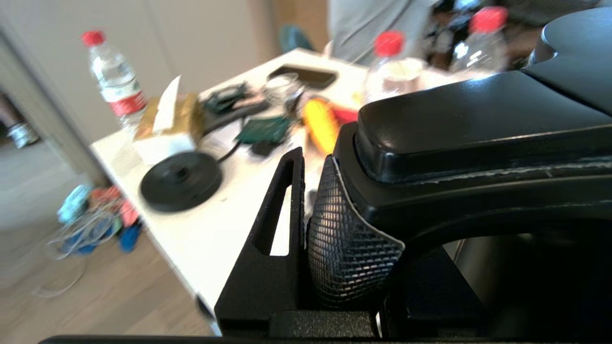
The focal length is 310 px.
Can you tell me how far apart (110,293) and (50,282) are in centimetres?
31.5

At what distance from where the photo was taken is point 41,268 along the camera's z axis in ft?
4.573

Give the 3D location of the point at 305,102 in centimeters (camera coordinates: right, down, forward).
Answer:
(-0.1, -14.4, 61.0)

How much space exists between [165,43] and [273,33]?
70.4cm

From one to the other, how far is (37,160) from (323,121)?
236.1cm

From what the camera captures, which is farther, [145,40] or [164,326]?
[145,40]

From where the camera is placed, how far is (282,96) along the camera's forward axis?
665 mm

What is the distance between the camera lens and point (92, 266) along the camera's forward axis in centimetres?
136.0

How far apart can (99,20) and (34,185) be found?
1.146 metres

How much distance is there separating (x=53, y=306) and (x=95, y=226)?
0.374m

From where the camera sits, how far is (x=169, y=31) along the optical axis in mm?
1598

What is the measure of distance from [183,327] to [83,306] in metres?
0.463

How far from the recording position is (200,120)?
0.619 meters

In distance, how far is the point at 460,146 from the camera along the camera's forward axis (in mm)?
55

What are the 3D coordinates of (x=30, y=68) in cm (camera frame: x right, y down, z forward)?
(-117.6, -45.8, 131.7)

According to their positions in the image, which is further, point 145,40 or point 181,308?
point 145,40

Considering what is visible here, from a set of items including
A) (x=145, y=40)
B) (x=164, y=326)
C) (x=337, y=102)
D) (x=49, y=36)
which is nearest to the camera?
(x=337, y=102)

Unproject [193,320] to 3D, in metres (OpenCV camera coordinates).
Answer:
(-0.406, 0.525, 1.117)

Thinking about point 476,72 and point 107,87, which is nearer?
point 476,72

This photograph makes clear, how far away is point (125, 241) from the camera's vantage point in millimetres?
1394

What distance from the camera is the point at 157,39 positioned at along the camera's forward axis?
1578 mm

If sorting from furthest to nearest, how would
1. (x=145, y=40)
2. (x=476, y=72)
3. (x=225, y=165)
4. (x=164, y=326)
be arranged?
(x=145, y=40) > (x=164, y=326) > (x=225, y=165) > (x=476, y=72)

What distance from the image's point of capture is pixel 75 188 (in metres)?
1.768
